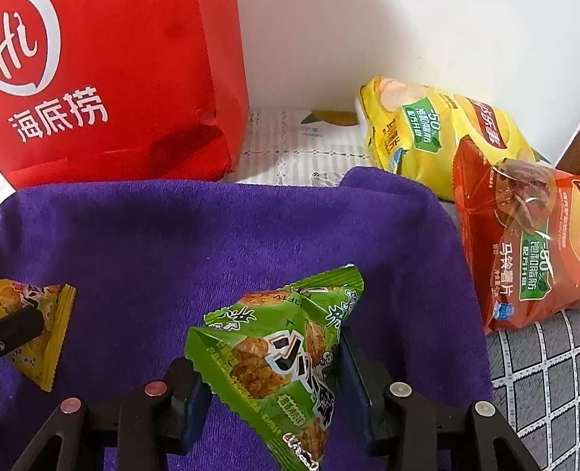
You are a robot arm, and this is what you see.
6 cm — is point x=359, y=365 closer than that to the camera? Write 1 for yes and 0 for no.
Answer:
0
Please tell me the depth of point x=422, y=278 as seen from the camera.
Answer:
Point x=422, y=278 sits 13.7 cm from the camera.
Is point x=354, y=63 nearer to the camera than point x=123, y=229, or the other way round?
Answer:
Of point x=123, y=229 and point x=354, y=63, the shallower in depth is point x=123, y=229.
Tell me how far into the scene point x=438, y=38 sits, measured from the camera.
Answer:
The picture puts point x=438, y=38 at a depth of 20.3 cm.
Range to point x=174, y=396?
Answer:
The range from the camera to point x=174, y=396 is 6.9 cm.
